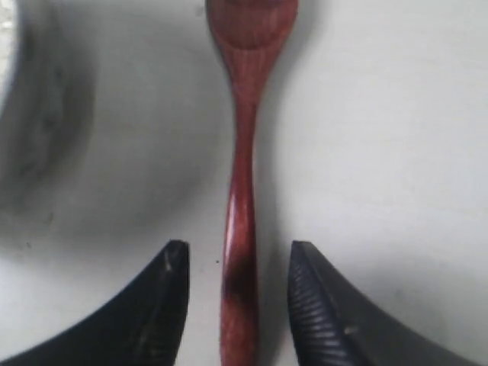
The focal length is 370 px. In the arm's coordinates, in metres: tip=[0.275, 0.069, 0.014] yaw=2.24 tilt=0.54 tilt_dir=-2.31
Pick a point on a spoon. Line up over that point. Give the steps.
Spoon: at (249, 30)
Spot straight below the gripper: (245, 261)
Offset right in the picture ≈ 0.000 m
Offset up in the picture ≈ 0.095 m
Picture right, in the arm's axes = (cos(yaw), sin(yaw)) = (cos(2.24), sin(2.24)) = (-0.620, 0.784)
Picture up, in the arm's axes = (-sin(yaw), cos(yaw)) = (-0.784, -0.620)
Move = offset right * picture right + offset up * picture up = 0.000 * (-0.620, 0.784) + 0.095 * (-0.784, -0.620) = (-0.074, -0.059) m
Goal = tip + move = (0.275, 0.069) + (-0.074, -0.059) = (0.201, 0.010) m
Length of the move = sqrt((-0.074)^2 + (-0.059)^2) = 0.095 m
Lined up to begin with (within 0.02 m)? 0.095 >= 0.02, so no
